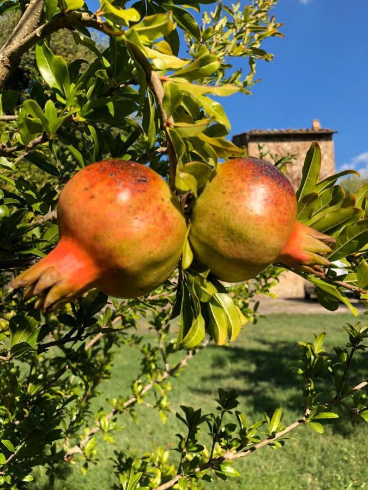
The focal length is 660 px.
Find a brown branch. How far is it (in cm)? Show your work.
Pixel: (160, 98)
Edges: (133, 44), (174, 189)
Size in the image = √((174 − 133)² + (189 − 44)²) = 151 px
True size ≈ 10.2 cm
Distance = focal length × true size ÷ size in the image = 660 × 10.2 ÷ 151 = 44.6 cm
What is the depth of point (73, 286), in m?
0.429
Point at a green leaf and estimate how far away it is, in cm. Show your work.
Pixel: (204, 88)
Edges: (169, 80), (237, 91)
Size in the image = √((237 − 169)² + (91 − 80)²) = 69 px
True size ≈ 4.7 cm
Distance = focal length × true size ÷ size in the image = 660 × 4.7 ÷ 69 = 45.0 cm
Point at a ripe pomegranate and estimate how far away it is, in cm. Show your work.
Pixel: (110, 236)
Edges: (36, 303), (167, 185)
Size in the image = √((167 − 36)² + (303 − 185)²) = 176 px
True size ≈ 11.4 cm
Distance = focal length × true size ÷ size in the image = 660 × 11.4 ÷ 176 = 42.8 cm
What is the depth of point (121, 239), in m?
0.413
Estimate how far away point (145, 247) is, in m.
0.415
